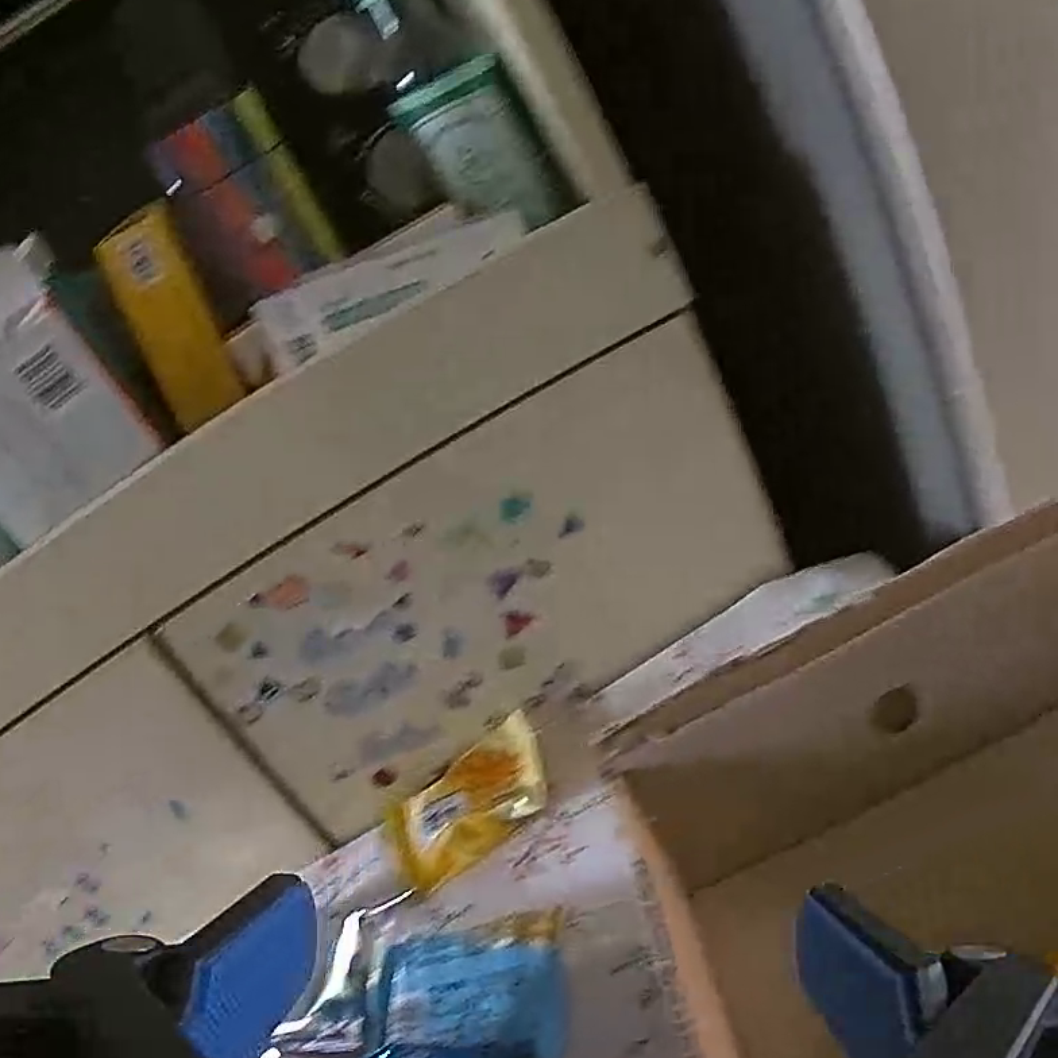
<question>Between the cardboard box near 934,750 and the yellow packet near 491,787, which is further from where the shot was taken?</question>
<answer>the yellow packet</answer>
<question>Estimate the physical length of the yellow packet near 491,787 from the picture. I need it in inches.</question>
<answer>3.1 in</answer>
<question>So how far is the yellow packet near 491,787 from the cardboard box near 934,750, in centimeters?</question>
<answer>19.8 cm</answer>
